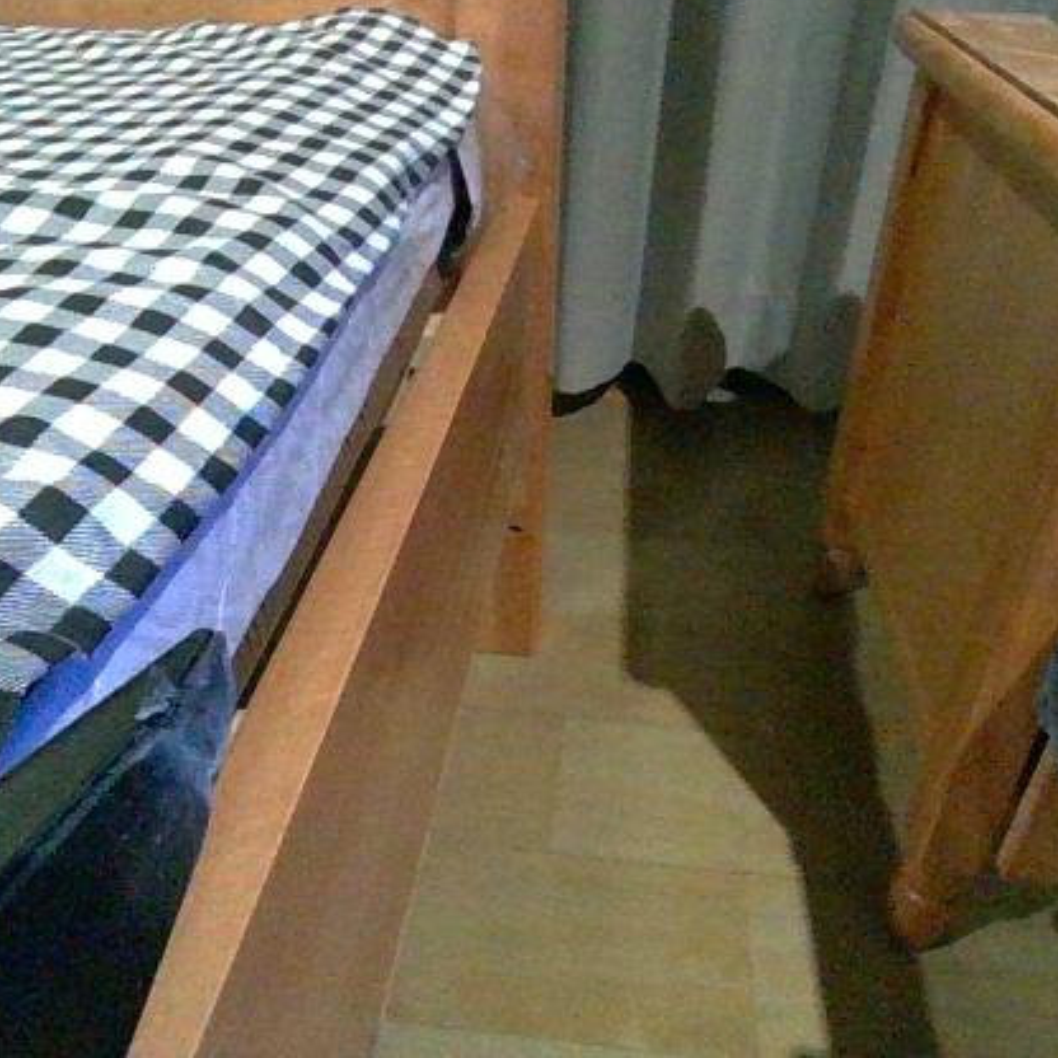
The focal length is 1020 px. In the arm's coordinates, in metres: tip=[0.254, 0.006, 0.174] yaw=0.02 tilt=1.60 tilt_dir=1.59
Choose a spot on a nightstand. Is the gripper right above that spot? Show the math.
Nightstand: at (1054, 347)
Going straight down, the gripper lands at: (601, 964)
Error right in the picture ~ 0.230 m
Error up in the picture ~ 0.348 m
Picture right, in the arm's axes = (cos(yaw), sin(yaw)) = (cos(0.02), sin(0.02)) = (1.000, 0.020)
Picture up, in the arm's axes = (-sin(yaw), cos(yaw)) = (-0.020, 1.000)
Move = error right * picture right + error up * picture up = 0.230 * (1.000, 0.020) + 0.348 * (-0.020, 1.000) = (0.223, 0.353) m
New position = tip + move = (0.254, 0.006) + (0.223, 0.353) = (0.477, 0.359) m
Distance to move = sqrt(0.223**2 + 0.353**2) = 0.418 m
Lined up (within 0.02 m)? 0.418 >= 0.02, so no
